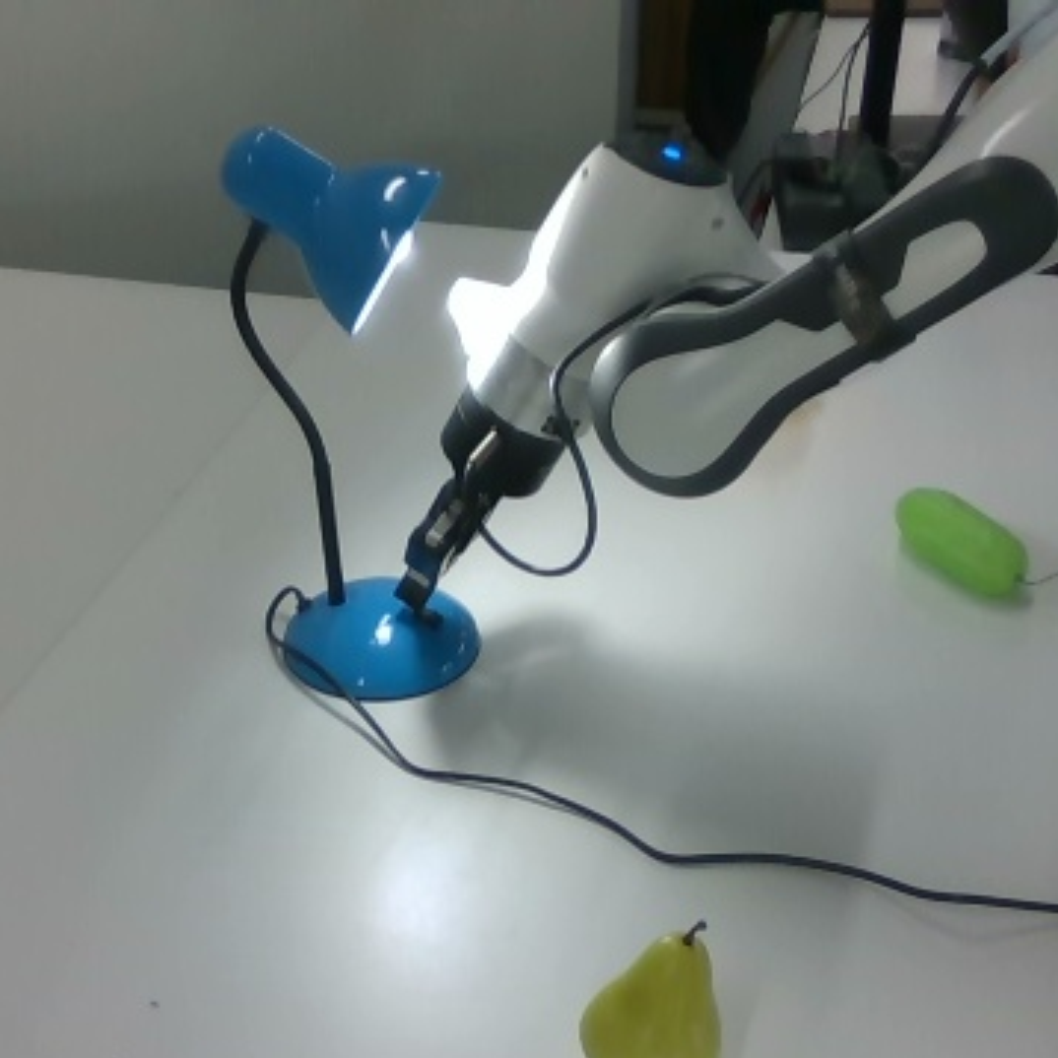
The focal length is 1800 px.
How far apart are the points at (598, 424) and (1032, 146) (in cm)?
25.8
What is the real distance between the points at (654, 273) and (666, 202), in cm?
4.2
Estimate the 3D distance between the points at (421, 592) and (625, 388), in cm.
29.1
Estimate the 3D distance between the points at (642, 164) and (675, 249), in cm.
5.1
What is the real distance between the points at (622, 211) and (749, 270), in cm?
8.0
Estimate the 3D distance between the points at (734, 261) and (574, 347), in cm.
10.2
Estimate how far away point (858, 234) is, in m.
0.900
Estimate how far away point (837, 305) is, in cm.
90.4
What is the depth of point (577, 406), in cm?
107.7
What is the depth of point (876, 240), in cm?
88.9
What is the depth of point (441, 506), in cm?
113.6
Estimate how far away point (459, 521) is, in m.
1.137
